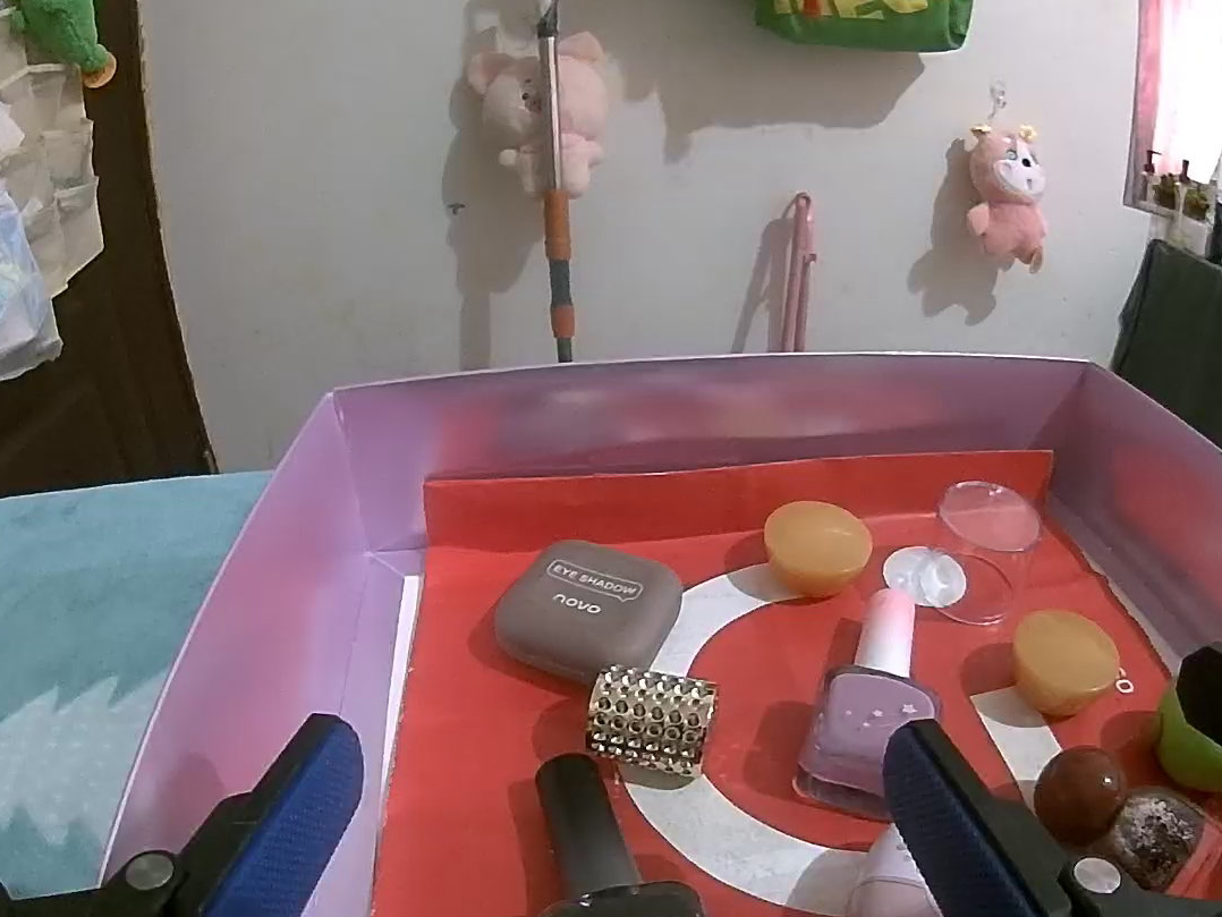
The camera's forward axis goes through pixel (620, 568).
Report x, y, z in m for the studded gold cylinder, relative to the camera, with axes x right, y down, z forward.
(0.007, 0.045, 0.167)

